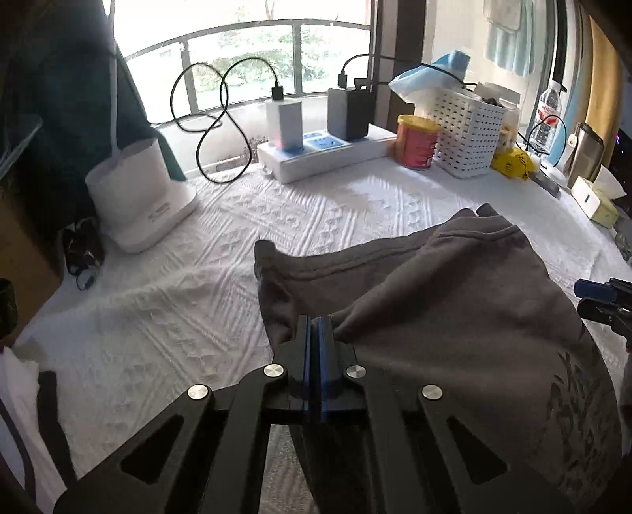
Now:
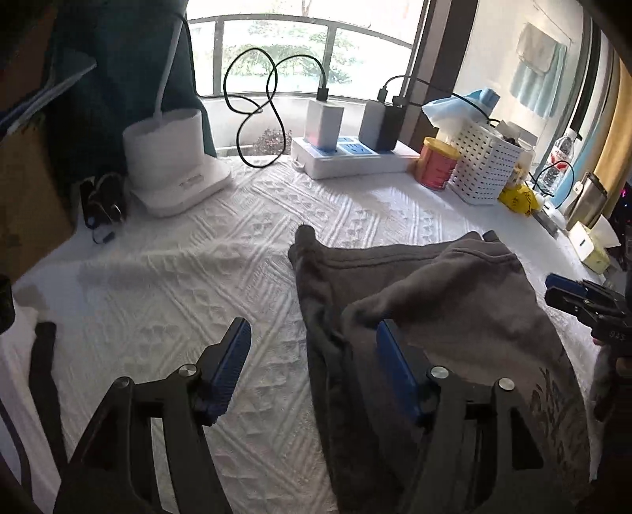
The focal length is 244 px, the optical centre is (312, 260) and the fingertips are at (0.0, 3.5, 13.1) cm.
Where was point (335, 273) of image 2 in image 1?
[306, 285]
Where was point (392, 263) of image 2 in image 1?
[372, 262]
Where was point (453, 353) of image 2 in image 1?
[449, 354]
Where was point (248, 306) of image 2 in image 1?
[219, 334]
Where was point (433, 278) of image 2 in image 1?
[416, 274]
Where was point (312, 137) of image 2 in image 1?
[276, 140]
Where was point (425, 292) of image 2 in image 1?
[408, 292]
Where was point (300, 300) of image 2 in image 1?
[265, 324]
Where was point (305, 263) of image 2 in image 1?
[265, 284]
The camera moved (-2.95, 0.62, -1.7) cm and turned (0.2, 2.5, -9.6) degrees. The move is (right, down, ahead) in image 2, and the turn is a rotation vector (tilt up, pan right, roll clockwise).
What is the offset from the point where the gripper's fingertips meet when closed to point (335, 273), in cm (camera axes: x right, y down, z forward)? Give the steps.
Same point in image 1: (306, 285)
Lens distortion: small
With the camera's turn undone = (306, 285) rotated by (-0.2, -2.5, 9.6) degrees = (291, 284)
Shift in x = 291 − 335 = -44 px
Pixels from centre = 291 − 312 = -21 px
Depth = (focal length × move right − pixels from centre × move ahead) ÷ shift = (244 × (-2.95) − (-21) × (-1.7)) ÷ (-44) = (-719.8 − 35.7) ÷ (-44) = -755.5 ÷ (-44) = 17.2 cm
Right of the camera = (x − centre x) × depth ÷ focal length = (335 − 312) × 17.2 ÷ 244 = 1.6 cm
Down from the camera = (y − centre y) × depth ÷ focal length = (273 − 260) × 17.2 ÷ 244 = 0.9 cm
From the fingertips = (right, down, depth) − fingertips = (1.6, 0.9, 17.2) − (0.0, 3.5, 13.1) = (1.6, -2.6, 4.1) cm
Between the fingers? no
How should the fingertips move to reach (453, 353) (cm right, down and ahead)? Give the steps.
Same point in image 1: (449, 354)
Lens distortion: too large to triangulate
Depth by eye ≈ 13.5 cm
Right of the camera ≈ 9.5 cm
Down from the camera ≈ 6.2 cm
From the fingertips = (right, down, depth) − fingertips = (9.5, 6.2, 13.5) − (0.0, 3.5, 13.1) = (9.5, 2.7, 0.4) cm
Between the fingers? no
